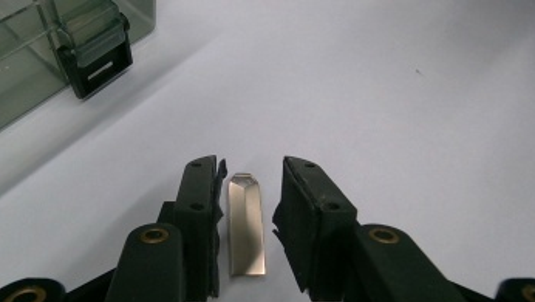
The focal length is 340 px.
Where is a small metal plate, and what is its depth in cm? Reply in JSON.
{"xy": [246, 223], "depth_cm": 12.6}
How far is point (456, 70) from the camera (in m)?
0.18
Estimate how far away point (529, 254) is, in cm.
14.7
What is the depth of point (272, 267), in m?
0.12
